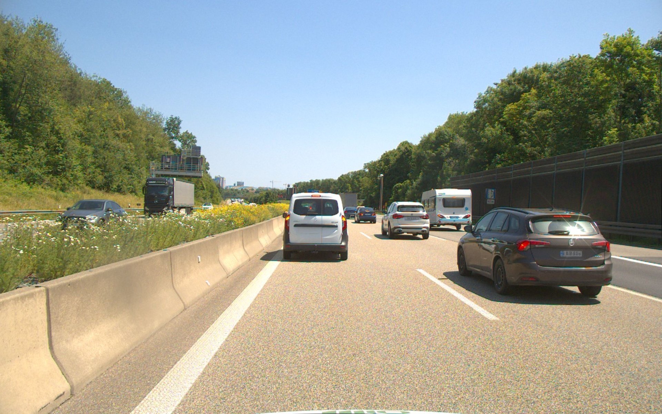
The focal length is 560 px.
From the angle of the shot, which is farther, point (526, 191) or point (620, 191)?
point (526, 191)

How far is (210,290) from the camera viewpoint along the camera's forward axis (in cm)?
950

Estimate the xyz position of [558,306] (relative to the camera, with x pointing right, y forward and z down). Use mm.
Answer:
(3460, 8690, 1523)

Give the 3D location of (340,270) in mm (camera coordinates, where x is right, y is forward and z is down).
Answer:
(87, 13165, 1502)

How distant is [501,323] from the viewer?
7.30 meters

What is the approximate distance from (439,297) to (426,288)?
114 cm

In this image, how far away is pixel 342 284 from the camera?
420 inches

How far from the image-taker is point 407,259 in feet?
51.7

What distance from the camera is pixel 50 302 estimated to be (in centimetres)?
434

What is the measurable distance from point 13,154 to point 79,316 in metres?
59.0

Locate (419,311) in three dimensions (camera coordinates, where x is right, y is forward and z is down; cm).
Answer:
(119, 797, 147)

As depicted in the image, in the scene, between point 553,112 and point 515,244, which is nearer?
point 515,244

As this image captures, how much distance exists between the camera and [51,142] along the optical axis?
2571 inches

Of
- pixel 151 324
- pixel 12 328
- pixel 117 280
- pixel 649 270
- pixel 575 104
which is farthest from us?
pixel 575 104

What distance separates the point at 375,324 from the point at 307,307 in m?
1.43

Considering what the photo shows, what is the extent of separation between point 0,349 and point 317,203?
11240 millimetres

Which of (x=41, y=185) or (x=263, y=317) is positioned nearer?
(x=263, y=317)

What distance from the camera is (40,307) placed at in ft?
13.6

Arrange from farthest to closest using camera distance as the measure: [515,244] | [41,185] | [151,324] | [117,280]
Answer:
[41,185] > [515,244] > [151,324] > [117,280]

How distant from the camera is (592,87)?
39607 mm

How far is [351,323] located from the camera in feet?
23.4

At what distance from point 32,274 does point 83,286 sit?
81 cm

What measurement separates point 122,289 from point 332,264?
8.71 metres
